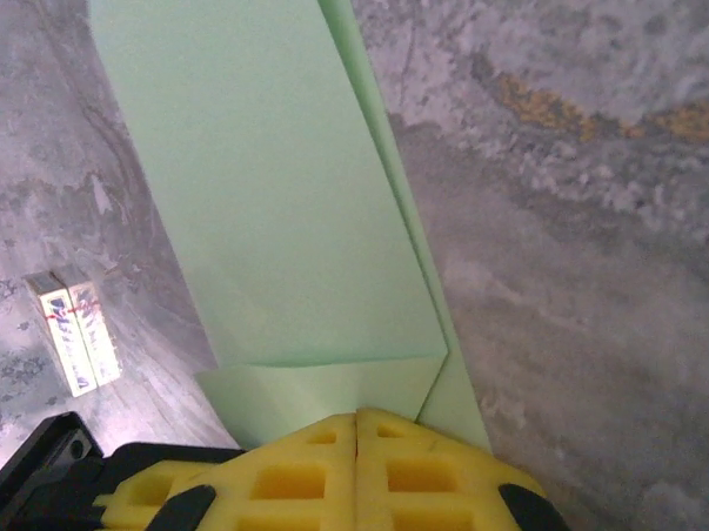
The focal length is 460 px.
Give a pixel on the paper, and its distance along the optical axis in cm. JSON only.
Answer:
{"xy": [281, 201], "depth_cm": 9.6}

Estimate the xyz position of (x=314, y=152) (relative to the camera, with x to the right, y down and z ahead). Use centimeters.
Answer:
(-0.7, -2.1, 8.4)

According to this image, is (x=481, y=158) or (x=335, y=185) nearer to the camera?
(x=481, y=158)

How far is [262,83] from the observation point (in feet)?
0.295

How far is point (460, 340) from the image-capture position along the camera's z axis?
73 mm

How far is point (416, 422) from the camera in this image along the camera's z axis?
86mm

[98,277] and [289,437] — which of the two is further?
[98,277]

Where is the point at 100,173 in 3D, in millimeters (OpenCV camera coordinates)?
(-105, -38, 187)

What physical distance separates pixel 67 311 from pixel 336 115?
13.48 inches

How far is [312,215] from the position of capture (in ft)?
0.296

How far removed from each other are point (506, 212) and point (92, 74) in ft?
0.534

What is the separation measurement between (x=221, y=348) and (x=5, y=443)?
26.62 inches

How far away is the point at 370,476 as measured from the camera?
0.066 m

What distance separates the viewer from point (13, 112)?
291 millimetres

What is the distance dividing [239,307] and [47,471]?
0.070 meters

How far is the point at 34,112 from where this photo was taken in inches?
9.67

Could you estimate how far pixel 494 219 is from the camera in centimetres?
6.2
